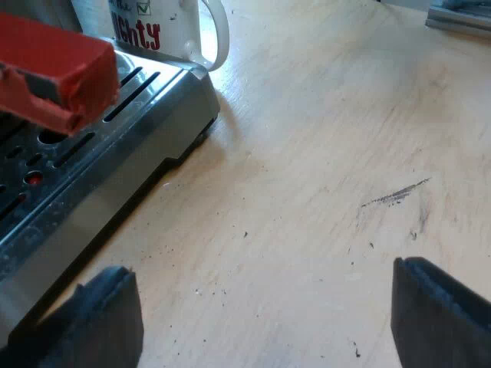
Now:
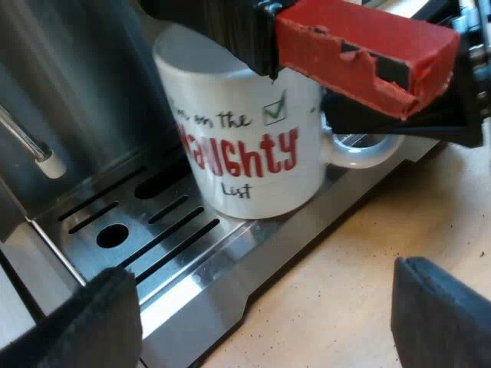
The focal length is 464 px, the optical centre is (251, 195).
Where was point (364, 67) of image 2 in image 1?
[17, 85]
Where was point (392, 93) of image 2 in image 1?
[51, 110]
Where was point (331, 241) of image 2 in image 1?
[106, 250]
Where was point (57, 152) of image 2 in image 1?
out of view
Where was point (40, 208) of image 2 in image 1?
out of view
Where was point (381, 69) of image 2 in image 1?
[32, 86]
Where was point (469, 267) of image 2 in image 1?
[235, 248]
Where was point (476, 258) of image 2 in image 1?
[241, 238]
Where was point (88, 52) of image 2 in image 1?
out of view
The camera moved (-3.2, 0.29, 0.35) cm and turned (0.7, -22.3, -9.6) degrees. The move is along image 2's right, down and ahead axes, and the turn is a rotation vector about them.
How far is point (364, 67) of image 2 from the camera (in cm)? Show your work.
In image 1: (17, 85)
Lens distortion: small
Corrected for the turn = (17, 85) rotated by (-0.7, 22.3, 9.6) degrees = (233, 82)
Shift in x = 233 - 364 = -131 px
Pixels from centre = 233 - 251 = -18 px
Depth = (focal length · move right - pixels from centre · move ahead) / shift = (464 · (-3.2) - (-18) · 0.35) / (-131) = (-1484.8 - (-6.3)) / (-131) = -1478.5 / (-131) = 11.3 cm
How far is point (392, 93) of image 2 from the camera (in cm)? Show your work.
In image 1: (51, 110)
Lens distortion: small
Corrected for the turn = (51, 110) rotated by (-0.7, 22.3, 9.6) degrees = (257, 107)
Shift in x = 257 - 392 = -135 px
Pixels from centre = 257 - 251 = 6 px
Depth = (focal length · move right - pixels from centre · move ahead) / shift = (464 · (-3.2) - 6 · 0.35) / (-135) = (-1484.8 - 2.1) / (-135) = -1486.9 / (-135) = 11.0 cm
